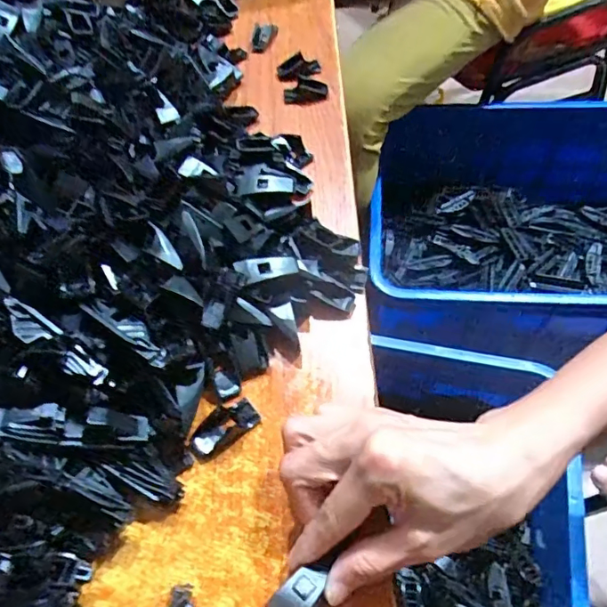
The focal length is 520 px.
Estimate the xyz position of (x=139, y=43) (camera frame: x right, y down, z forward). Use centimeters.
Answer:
(-14.7, -23.3, 46.3)

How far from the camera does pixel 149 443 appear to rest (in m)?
0.29

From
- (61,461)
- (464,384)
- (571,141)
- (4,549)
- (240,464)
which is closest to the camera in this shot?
(4,549)

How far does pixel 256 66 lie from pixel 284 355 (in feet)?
1.06

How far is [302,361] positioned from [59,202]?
0.19 m

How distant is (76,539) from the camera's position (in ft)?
0.87

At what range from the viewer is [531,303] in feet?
2.28

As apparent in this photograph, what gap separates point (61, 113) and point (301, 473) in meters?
0.29

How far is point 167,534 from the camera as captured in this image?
282 millimetres

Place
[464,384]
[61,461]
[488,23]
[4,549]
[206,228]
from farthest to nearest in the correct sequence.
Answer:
[488,23] → [464,384] → [206,228] → [61,461] → [4,549]

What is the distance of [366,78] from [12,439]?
23.71 inches

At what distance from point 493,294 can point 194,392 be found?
506 mm

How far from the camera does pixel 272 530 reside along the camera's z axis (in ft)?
0.92

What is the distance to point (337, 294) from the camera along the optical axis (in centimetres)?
34.9

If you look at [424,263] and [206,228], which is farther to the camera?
[424,263]

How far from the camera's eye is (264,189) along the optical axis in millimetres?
380

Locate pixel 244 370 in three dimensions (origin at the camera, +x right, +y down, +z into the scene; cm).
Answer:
(-3.8, 4.3, 32.9)

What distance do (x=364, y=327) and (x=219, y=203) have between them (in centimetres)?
13.5

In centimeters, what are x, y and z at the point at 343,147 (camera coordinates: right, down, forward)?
(3.4, -13.2, 43.8)

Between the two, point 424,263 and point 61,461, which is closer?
point 61,461

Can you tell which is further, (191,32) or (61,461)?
(191,32)

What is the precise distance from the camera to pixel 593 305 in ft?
2.24

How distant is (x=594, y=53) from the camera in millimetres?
971
